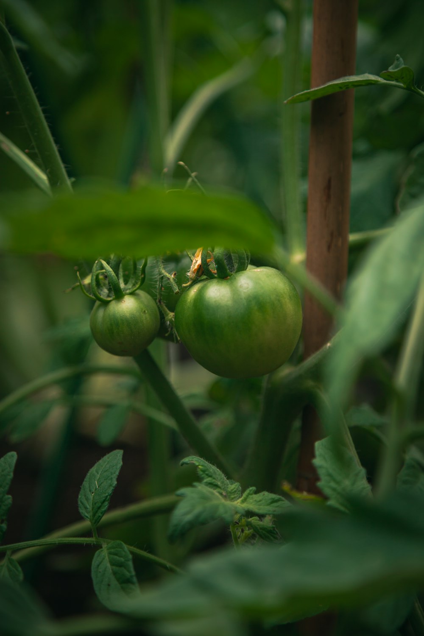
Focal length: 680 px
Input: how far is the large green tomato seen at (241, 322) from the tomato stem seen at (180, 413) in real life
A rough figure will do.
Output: 10 centimetres
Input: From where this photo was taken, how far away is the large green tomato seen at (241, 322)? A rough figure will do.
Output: 33 centimetres
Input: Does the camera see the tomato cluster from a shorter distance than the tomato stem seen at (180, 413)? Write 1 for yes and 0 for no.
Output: 1
